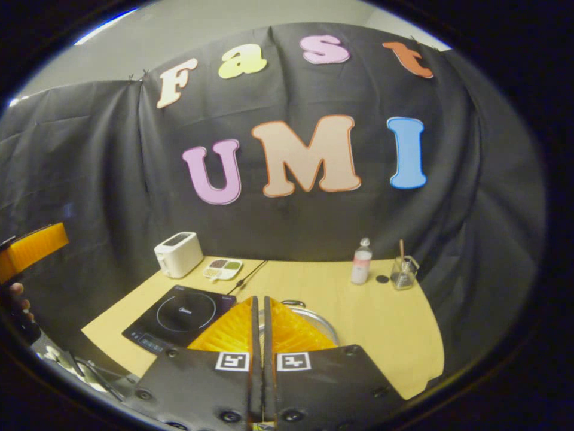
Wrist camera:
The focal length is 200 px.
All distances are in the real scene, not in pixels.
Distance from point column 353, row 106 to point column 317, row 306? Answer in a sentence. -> As the crow flies, point column 317, row 306 to point column 353, row 106 is 786 millimeters.
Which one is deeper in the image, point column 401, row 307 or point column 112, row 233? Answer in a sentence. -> Of the two, point column 112, row 233 and point column 401, row 307, the farther is point column 112, row 233.
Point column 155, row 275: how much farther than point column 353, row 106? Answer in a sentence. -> The extra depth of point column 155, row 275 over point column 353, row 106 is 148 millimeters.
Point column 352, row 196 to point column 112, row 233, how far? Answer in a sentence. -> Taking depth into account, point column 352, row 196 and point column 112, row 233 are 1134 millimeters apart.
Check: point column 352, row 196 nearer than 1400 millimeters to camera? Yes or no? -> Yes.
